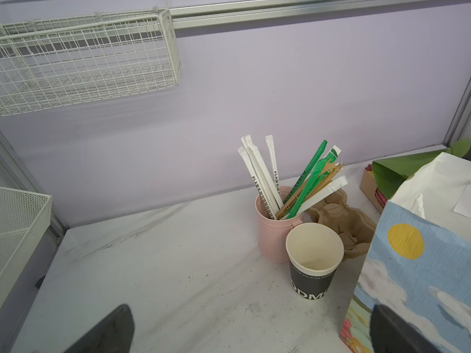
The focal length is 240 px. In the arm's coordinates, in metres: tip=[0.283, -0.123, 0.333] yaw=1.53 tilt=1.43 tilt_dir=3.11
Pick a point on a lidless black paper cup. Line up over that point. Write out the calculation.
Lidless black paper cup: pixel (315, 250)
Spot straight below the gripper: below the picture
Error right in the picture ≈ 0.097 m
Error up in the picture ≈ 0.236 m
Picture right, in the arm's axes = (cos(yaw), sin(yaw)) = (cos(1.53), sin(1.53)) = (0.041, 0.999)
Picture up, in the arm's axes = (-sin(yaw), cos(yaw)) = (-0.999, 0.041)
Move = error right × picture right + error up × picture up = 0.097 × (0.041, 0.999) + 0.236 × (-0.999, 0.041) = (-0.232, 0.107) m
New position = tip + move = (0.283, -0.123) + (-0.232, 0.107) = (0.051, -0.016) m
Distance to move = √((-0.232)² + 0.107²) = 0.255 m
Lined up to begin with (within 0.02 m)? 0.255 ≥ 0.02, so no
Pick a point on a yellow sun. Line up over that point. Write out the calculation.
Yellow sun: pixel (406, 239)
Spot straight below the gripper: below the picture
Error right in the picture ≈ 0.130 m
Error up in the picture ≈ 0.092 m
Picture right, in the arm's axes = (cos(yaw), sin(yaw)) = (cos(1.53), sin(1.53)) = (0.041, 0.999)
Picture up, in the arm's axes = (-sin(yaw), cos(yaw)) = (-0.999, 0.041)
Move = error right × picture right + error up × picture up = 0.130 × (0.041, 0.999) + 0.092 × (-0.999, 0.041) = (-0.087, 0.134) m
New position = tip + move = (0.283, -0.123) + (-0.087, 0.134) = (0.196, 0.011) m
Distance to move = √((-0.087)² + 0.134²) = 0.160 m
Lined up to begin with (within 0.02 m)? 0.160 ≥ 0.02, so no
